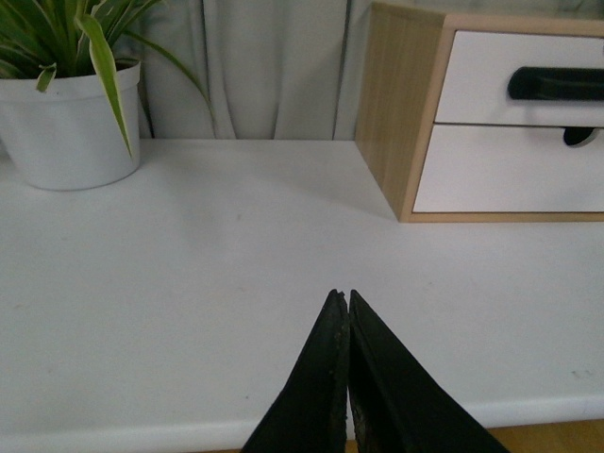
Which object, the white bench seen at (x=190, y=283) or pixel (x=196, y=371), has more distance to the camera?
white bench seen at (x=190, y=283)
Say the depth of pixel (x=345, y=360). Report lengths in centimetres.
7.5
Camera-to-pixel (x=131, y=287) range, in centimetres?
32.1
please estimate depth for pixel (x=377, y=281)
Report lengths in centimetres.
34.0
Check: pixel (x=10, y=218) nearer than 20 cm to camera?
no
